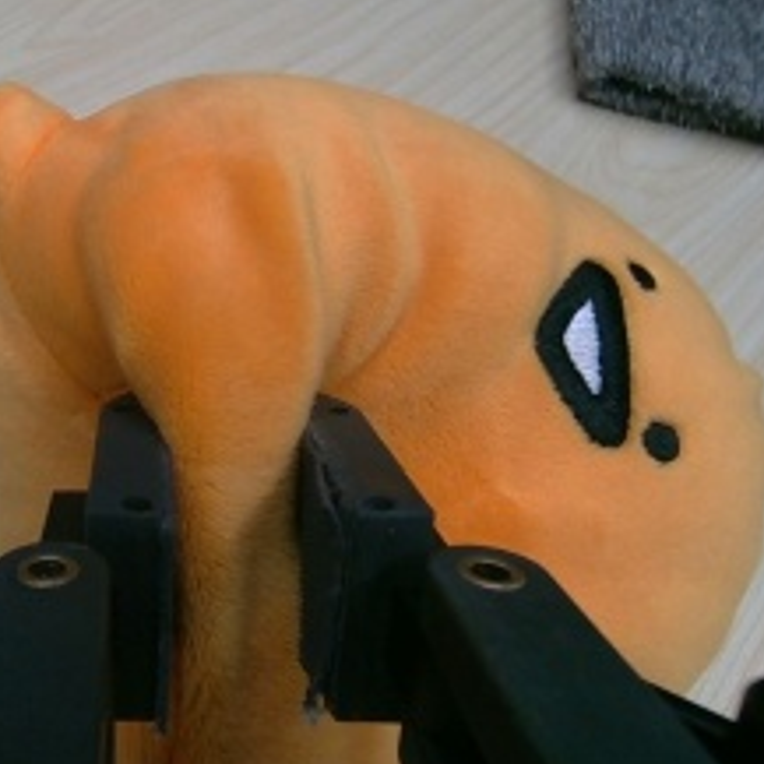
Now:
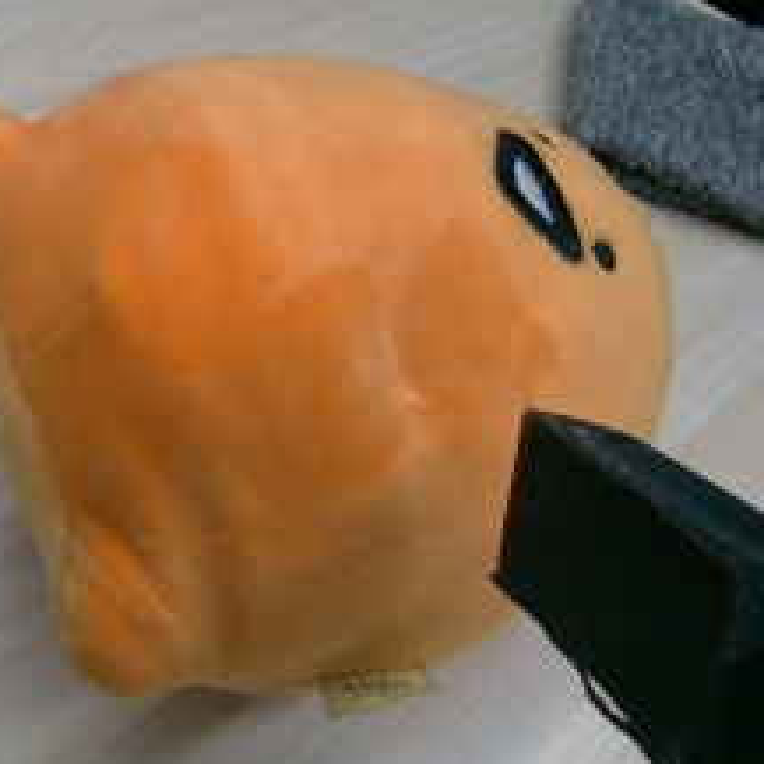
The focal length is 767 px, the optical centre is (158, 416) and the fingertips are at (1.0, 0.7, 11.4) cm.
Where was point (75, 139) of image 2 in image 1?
[127, 140]
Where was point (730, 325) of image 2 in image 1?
out of view
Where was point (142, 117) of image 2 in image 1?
[203, 125]
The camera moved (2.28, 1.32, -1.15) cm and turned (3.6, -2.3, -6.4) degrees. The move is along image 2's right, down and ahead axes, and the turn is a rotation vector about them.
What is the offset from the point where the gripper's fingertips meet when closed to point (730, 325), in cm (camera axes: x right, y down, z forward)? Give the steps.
Match in image 1: out of view, so can't triangulate
Depth ≈ 26.5 cm
Right of the camera ≈ 20.0 cm
Down from the camera ≈ -3.2 cm
From the fingertips = (right, down, depth) - fingertips = (20.0, -3.2, 26.5) - (1.0, 0.7, 11.4) = (19.0, -3.9, 15.1) cm
Between the fingers? no
